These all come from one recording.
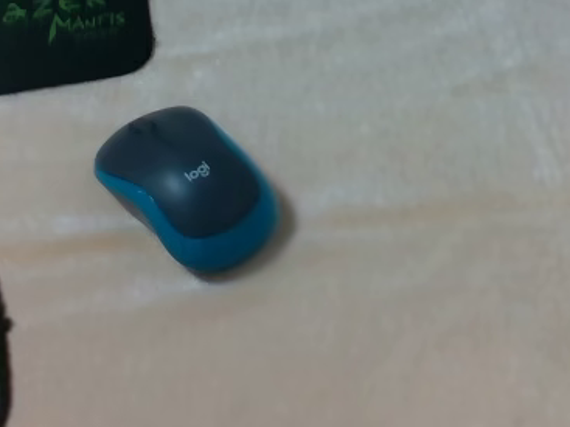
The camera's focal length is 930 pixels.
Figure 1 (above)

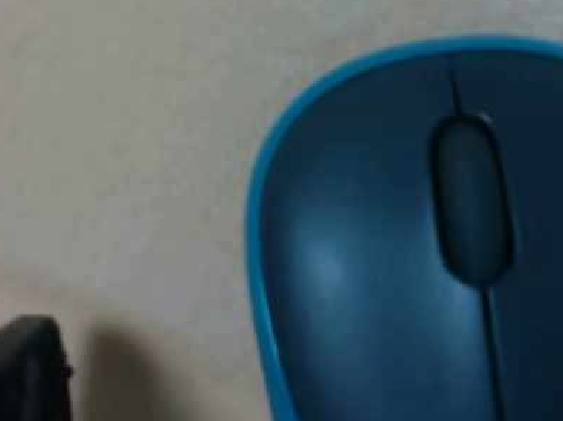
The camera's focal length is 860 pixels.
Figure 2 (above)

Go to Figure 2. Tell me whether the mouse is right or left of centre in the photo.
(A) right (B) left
A
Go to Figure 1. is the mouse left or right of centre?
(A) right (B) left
B
